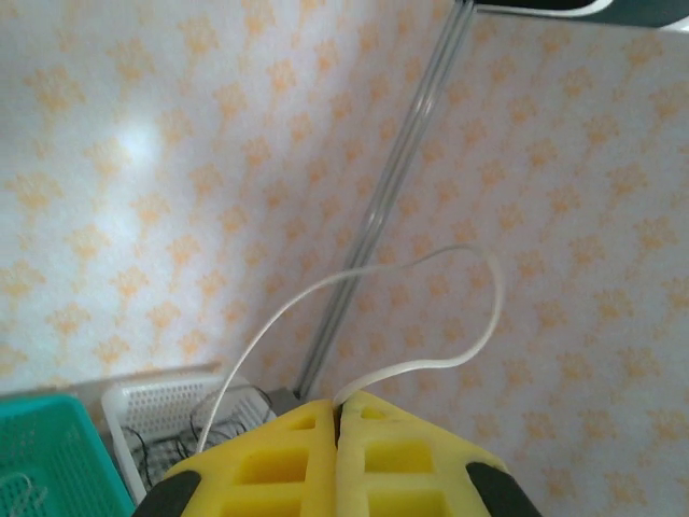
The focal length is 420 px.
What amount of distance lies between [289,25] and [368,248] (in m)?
0.488

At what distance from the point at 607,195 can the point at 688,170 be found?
4.10 inches

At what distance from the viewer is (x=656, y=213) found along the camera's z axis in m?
0.636

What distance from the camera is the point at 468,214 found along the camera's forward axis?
2.734ft

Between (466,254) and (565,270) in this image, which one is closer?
(565,270)

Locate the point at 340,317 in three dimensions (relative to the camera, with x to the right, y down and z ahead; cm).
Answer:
(0.3, 13.8, 101.3)

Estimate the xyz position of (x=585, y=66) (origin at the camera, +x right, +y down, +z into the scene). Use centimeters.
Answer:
(41.2, -32.4, 70.3)

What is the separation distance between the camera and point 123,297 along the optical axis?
2.131 feet

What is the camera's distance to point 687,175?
61.3 centimetres

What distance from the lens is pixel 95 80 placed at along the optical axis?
0.496 metres

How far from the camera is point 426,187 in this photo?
89.4 centimetres

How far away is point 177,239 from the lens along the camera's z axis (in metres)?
0.667

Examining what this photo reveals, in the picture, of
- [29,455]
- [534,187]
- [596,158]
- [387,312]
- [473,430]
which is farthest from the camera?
[387,312]

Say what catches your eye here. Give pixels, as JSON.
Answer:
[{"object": "white cable", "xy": [497, 293]}]

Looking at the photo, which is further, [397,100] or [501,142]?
[397,100]

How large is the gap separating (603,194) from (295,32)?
0.552 meters

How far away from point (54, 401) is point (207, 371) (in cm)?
28.2

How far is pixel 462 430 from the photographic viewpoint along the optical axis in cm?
81.8
